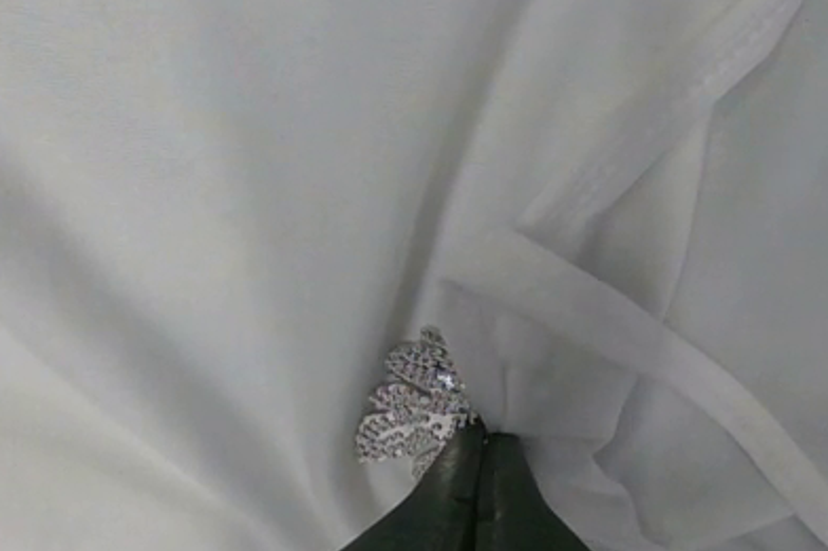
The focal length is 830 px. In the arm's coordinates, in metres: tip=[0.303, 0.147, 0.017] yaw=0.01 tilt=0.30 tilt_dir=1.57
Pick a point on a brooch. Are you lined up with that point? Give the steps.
Brooch: at (415, 408)
Going straight down, the gripper lands at: (483, 426)
Gap right in the picture ≈ -0.012 m
Gap up in the picture ≈ 0.005 m
Picture right, in the arm's axes = (cos(yaw), sin(yaw)) = (cos(0.01), sin(0.01)) = (1.000, 0.010)
Picture up, in the arm's axes = (-sin(yaw), cos(yaw)) = (-0.010, 1.000)
Move = gap right × picture right + gap up × picture up = -0.012 × (1.000, 0.010) + 0.005 × (-0.010, 1.000) = (-0.012, 0.005) m
Goal = tip + move = (0.303, 0.147) + (-0.012, 0.005) = (0.291, 0.152) m
Distance to move = √((-0.012)² + 0.005²) = 0.013 m
Lined up (within 0.02 m)? 0.013 < 0.02, so yes
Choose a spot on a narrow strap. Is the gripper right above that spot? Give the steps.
Narrow strap: at (666, 372)
Going straight down, the gripper lands at: (483, 426)
Gap right in the picture ≈ 0.032 m
Gap up in the picture ≈ 0.013 m
Picture right, in the arm's axes = (cos(yaw), sin(yaw)) = (cos(0.01), sin(0.01)) = (1.000, 0.010)
Picture up, in the arm's axes = (-sin(yaw), cos(yaw)) = (-0.010, 1.000)
Move = gap right × picture right + gap up × picture up = 0.032 × (1.000, 0.010) + 0.013 × (-0.010, 1.000) = (0.032, 0.013) m
Goal = tip + move = (0.303, 0.147) + (0.032, 0.013) = (0.335, 0.160) m
Distance to move = √(0.032² + 0.013²) = 0.035 m
Lined up (within 0.02 m)? 0.035 ≥ 0.02, so no
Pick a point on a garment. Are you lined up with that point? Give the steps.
Garment: at (140, 159)
Going straight down, the gripper lands at: (483, 426)
Gap right in the picture ≈ -0.051 m
Gap up in the picture ≈ 0.052 m
Picture right, in the arm's axes = (cos(yaw), sin(yaw)) = (cos(0.01), sin(0.01)) = (1.000, 0.010)
Picture up, in the arm's axes = (-sin(yaw), cos(yaw)) = (-0.010, 1.000)
Move = gap right × picture right + gap up × picture up = -0.051 × (1.000, 0.010) + 0.052 × (-0.010, 1.000) = (-0.052, 0.051) m
Goal = tip + move = (0.303, 0.147) + (-0.052, 0.051) = (0.251, 0.198) m
Distance to move = √((-0.052)² + 0.051²) = 0.073 m
Lined up (within 0.02 m)? 0.073 ≥ 0.02, so no
